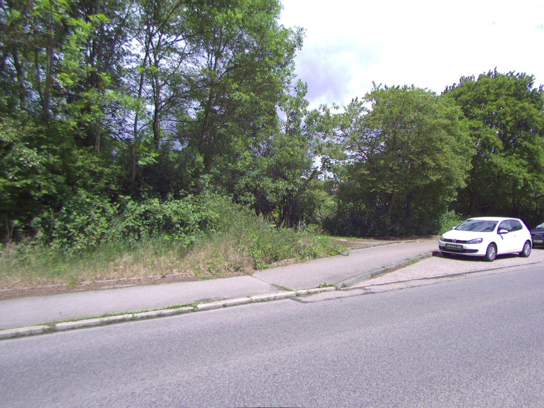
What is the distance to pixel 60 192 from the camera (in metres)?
8.22

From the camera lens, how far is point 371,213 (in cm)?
2649

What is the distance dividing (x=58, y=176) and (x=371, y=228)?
73.6 feet

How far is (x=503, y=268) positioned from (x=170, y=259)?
30.0 ft

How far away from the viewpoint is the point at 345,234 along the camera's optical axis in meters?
24.5

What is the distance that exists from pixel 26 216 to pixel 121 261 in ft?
8.95

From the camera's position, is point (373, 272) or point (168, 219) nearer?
point (373, 272)

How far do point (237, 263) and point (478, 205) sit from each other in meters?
42.2

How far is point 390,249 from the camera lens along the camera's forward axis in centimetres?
1272

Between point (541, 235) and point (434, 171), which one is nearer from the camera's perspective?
point (541, 235)

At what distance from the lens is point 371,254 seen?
11.0 meters

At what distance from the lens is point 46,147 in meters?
8.74

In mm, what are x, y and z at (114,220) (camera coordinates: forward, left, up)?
(8514, 4025, -411)

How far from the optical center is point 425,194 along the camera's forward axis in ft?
99.7

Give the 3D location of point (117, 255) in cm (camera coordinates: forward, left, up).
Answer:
(771, 357, -115)

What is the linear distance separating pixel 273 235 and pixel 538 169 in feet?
105

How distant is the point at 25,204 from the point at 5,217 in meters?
0.48

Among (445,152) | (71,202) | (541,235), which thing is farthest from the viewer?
(445,152)

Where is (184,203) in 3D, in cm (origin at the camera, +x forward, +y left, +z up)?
(902, 238, 0)

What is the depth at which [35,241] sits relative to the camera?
7.72 m

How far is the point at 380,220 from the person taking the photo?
2621 cm

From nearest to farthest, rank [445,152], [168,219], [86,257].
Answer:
[86,257], [168,219], [445,152]

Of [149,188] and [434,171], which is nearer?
[149,188]
